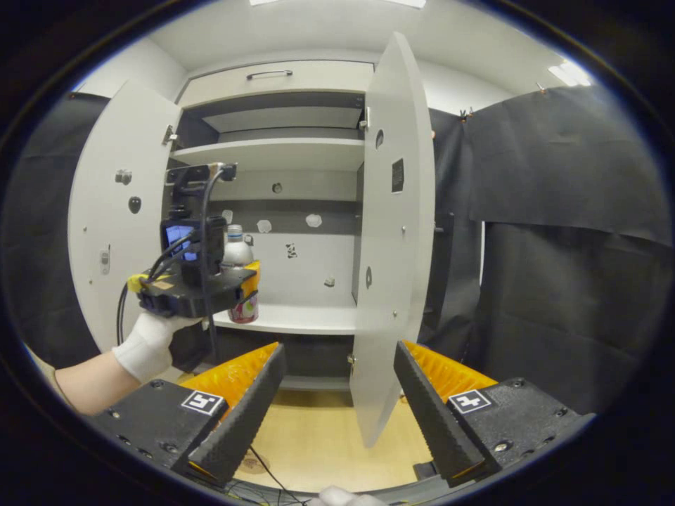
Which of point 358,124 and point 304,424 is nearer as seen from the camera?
point 304,424

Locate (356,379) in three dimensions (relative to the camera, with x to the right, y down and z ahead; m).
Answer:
(0.044, 0.321, 0.429)

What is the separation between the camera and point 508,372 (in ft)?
2.03

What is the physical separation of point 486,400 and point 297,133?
83.4cm

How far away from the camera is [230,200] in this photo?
66.4cm

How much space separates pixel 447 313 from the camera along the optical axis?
1.04 meters

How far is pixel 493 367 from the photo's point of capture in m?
0.71

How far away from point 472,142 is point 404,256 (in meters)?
1.18

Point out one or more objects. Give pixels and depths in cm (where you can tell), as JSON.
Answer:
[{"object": "cabinet", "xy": [278, 151], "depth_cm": 47.8}, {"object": "wooden floor", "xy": [313, 443]}]

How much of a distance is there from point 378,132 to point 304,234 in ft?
1.45

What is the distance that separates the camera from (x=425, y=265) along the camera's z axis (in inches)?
7.59

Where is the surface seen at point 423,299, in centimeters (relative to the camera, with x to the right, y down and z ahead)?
(8.1, 4.9, 19.7)

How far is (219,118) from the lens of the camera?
1.626 feet

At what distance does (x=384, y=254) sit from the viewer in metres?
0.29

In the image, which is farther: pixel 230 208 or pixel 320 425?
pixel 230 208

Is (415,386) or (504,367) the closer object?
(415,386)

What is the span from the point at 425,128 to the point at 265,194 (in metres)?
0.59

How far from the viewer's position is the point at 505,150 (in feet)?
2.31
